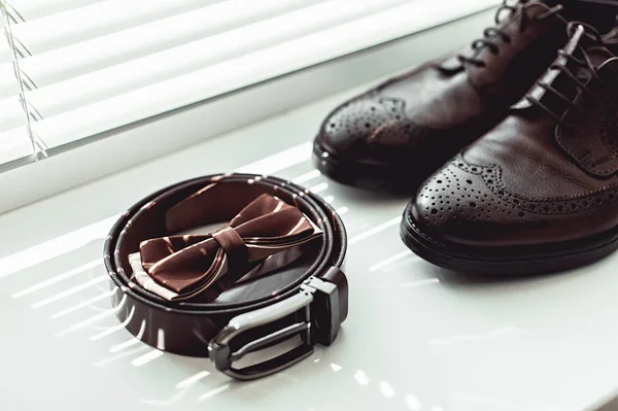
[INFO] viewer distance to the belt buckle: 24.9 in
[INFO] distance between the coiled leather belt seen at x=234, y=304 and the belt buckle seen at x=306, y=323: 1.5 in
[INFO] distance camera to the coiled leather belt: 24.6 in
